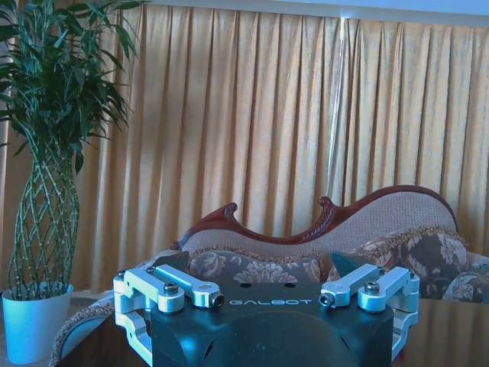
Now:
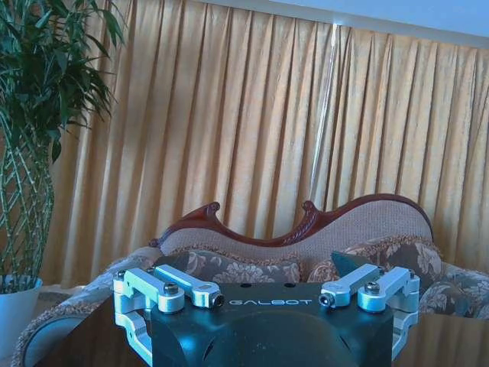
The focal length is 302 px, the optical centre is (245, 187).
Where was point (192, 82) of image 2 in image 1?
[203, 87]
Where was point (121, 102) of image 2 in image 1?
[137, 112]
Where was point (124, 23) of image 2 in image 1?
[136, 35]
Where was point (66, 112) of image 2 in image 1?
[85, 125]
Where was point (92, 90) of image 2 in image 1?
[109, 102]
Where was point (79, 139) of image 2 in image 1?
[100, 150]
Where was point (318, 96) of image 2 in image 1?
[329, 91]
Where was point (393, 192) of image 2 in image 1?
[412, 183]
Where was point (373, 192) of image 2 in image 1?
[392, 184]
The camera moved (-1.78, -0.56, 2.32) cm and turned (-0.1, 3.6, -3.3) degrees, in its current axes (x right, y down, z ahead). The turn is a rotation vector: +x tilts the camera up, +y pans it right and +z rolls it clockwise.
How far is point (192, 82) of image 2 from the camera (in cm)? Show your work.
Same point in image 1: (203, 87)
Lens distortion: small
With the camera's turn undone = (203, 87) rotated by (0.1, -3.6, 3.3) degrees = (189, 83)
Shift in x = 189 - 192 = -3 px, too small to triangulate
Depth ≈ 226.4 cm
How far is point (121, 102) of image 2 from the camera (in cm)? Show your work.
Same point in image 1: (137, 112)
Lens distortion: small
With the camera's turn undone = (137, 112) rotated by (0.1, -3.6, 3.3) degrees = (120, 103)
Shift in x = 120 - 121 = -1 px, too small to triangulate
Depth ≈ 223.1 cm
